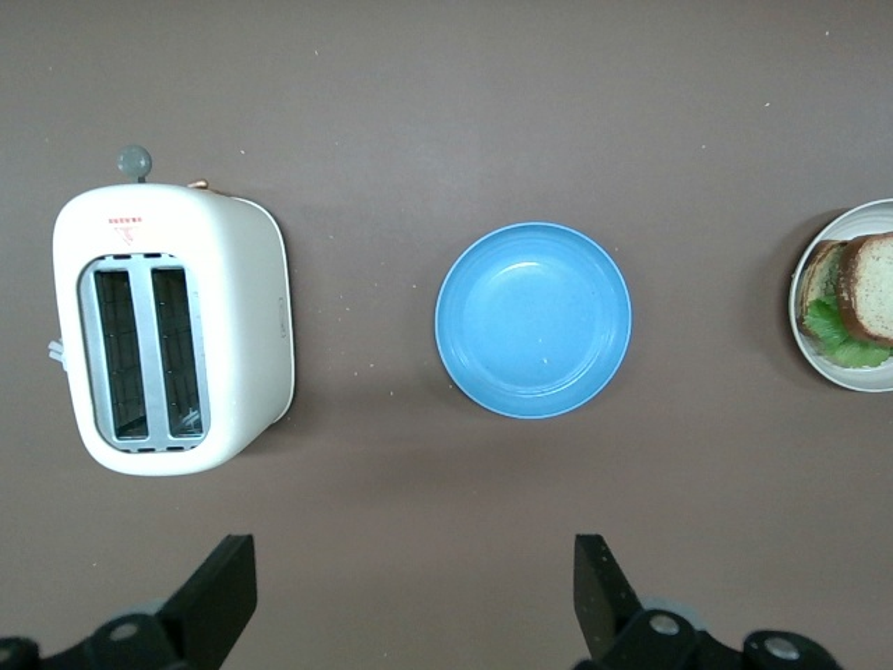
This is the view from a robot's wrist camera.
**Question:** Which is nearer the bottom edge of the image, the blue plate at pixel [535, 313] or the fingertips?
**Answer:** The fingertips are nearer the bottom of the image than the blue plate at pixel [535, 313].

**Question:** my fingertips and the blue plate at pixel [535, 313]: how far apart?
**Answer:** That's about 41.7 cm.

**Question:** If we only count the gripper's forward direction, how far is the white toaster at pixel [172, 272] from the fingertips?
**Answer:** Roughly 25.4 cm ahead of the tips.

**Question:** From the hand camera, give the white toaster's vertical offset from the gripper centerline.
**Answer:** Offset is 9.2 cm up.

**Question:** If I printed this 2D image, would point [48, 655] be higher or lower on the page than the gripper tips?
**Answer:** Point [48, 655] is lower in the 2D image.

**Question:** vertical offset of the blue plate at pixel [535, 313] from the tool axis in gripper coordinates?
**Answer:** Shift 5.6 cm up.

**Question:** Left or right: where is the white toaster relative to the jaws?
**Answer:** Should be left.

